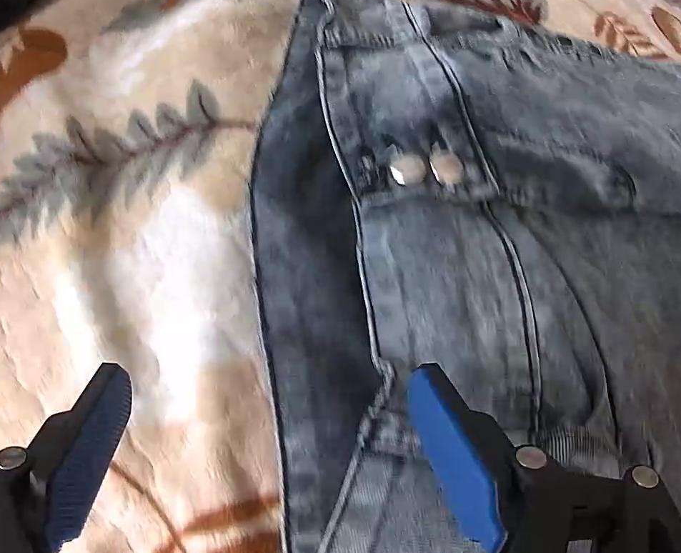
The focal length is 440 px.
(1) Which sits in front relative to the camera, the spot at pixel (x=491, y=71) or the spot at pixel (x=534, y=466)?
Solution: the spot at pixel (x=534, y=466)
(2) distance camera the spot at pixel (x=467, y=158)
Solution: 188 millimetres
(3) What's the camera's distance to the spot at pixel (x=391, y=497)?
Solution: 140 millimetres
(4) which is deeper the spot at pixel (x=159, y=529) or the spot at pixel (x=376, y=10)
Solution: the spot at pixel (x=376, y=10)
(5) depth from camera for the spot at pixel (x=214, y=148)
Solution: 201 millimetres
(6) Give an estimate of the distance between the spot at pixel (x=214, y=148) and the spot at pixel (x=534, y=466).
Solution: 189 millimetres
